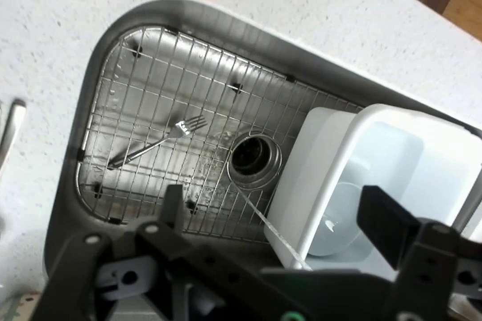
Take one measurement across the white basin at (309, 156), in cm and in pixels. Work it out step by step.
True span ≈ 32.1 cm
Edges: (289, 159), (455, 217)
Span in the image = sqrt((455 - 289)^2 + (217 - 159)^2) = 176 px
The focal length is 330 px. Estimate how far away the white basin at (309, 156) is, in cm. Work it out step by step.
Depth = focal length * true span / span in the image = 330 * 32.1 / 176 = 60.2 cm
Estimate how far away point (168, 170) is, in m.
0.626
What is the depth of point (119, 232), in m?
0.614
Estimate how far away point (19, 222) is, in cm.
33.8
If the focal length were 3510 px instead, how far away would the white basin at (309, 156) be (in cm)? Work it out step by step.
Depth = focal length * true span / span in the image = 3510 * 32.1 / 176 = 640.2 cm
